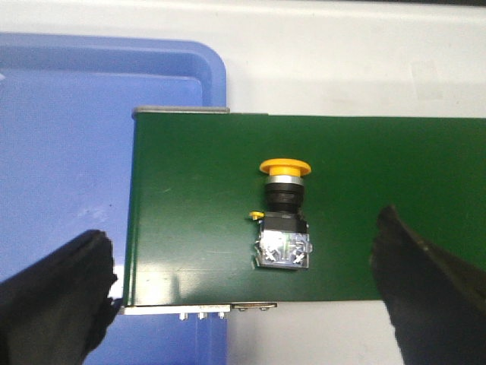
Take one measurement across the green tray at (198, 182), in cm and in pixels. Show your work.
Actual span ≈ 14.6 cm
Edges: (305, 116), (305, 300)
Span in the image = 300 - 116 = 184 px
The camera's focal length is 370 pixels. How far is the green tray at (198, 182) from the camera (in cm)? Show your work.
Distance = focal length * actual span / span in the image = 370 * 14.6 / 184 = 29.4 cm
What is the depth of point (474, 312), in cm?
6.5
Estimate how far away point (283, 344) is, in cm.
32.6
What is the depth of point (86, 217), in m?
0.339
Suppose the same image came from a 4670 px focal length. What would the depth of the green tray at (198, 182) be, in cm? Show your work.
Distance = focal length * actual span / span in the image = 4670 * 14.6 / 184 = 370.6 cm
